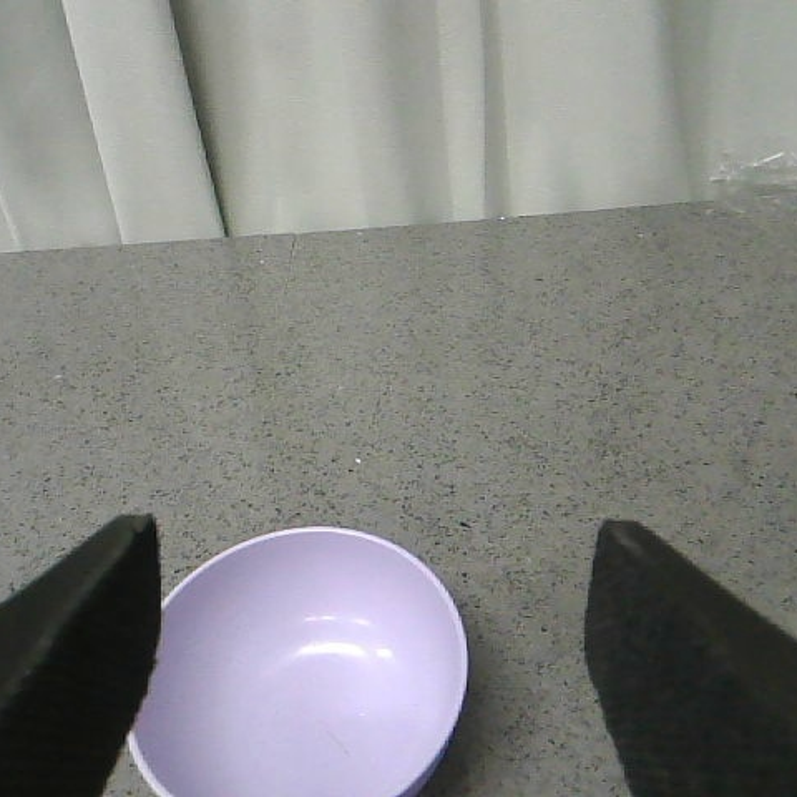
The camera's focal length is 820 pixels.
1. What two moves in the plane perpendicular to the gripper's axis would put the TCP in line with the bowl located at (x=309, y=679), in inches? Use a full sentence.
Aligning the claw with the bowl located at (x=309, y=679) in gripper coordinates takes 1.1 in left and 7.3 in down.
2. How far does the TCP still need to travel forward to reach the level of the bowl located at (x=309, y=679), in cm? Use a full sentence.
To be level with the bowl located at (x=309, y=679), the gripper must still advance 18.9 cm.
